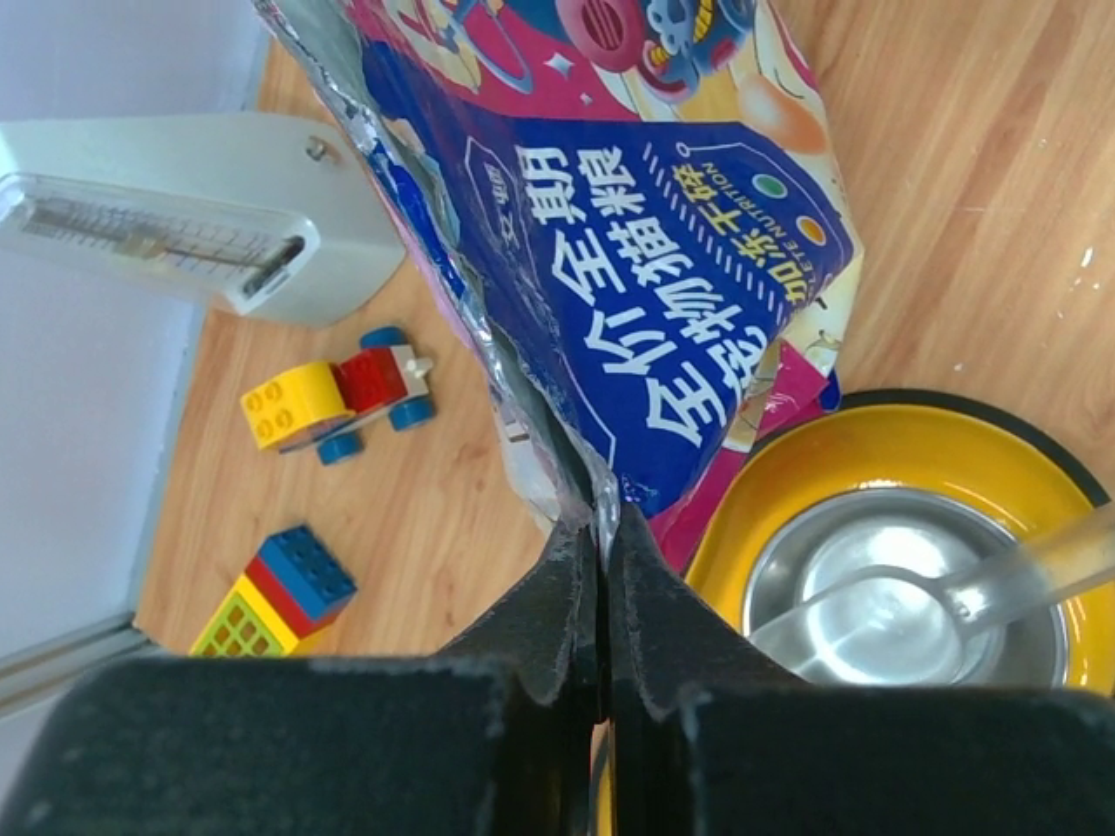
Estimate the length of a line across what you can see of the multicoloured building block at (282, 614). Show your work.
Real span ~ 6.8 cm
Opposite edges: (237, 582), (318, 640)
Apparent span = sqrt((318 - 237)**2 + (640 - 582)**2) = 100 px
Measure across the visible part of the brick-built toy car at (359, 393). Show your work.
Real span ~ 10.6 cm
Opposite edges: (257, 440), (430, 362)
Apparent span = sqrt((430 - 257)**2 + (440 - 362)**2) = 190 px
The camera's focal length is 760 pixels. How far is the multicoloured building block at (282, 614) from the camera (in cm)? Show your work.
Distance from the camera = focal length * real span / apparent span = 760 * 6.8 / 100 = 51.7 cm
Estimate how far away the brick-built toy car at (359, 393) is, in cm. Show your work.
Distance from the camera = focal length * real span / apparent span = 760 * 10.6 / 190 = 42.4 cm
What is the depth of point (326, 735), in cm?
3.2
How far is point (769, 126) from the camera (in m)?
0.25
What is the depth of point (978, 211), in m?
0.34
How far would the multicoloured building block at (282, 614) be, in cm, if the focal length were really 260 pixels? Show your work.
Distance from the camera = focal length * real span / apparent span = 260 * 6.8 / 100 = 17.7 cm
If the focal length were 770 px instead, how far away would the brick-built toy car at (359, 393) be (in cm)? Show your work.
Distance from the camera = focal length * real span / apparent span = 770 * 10.6 / 190 = 43.0 cm
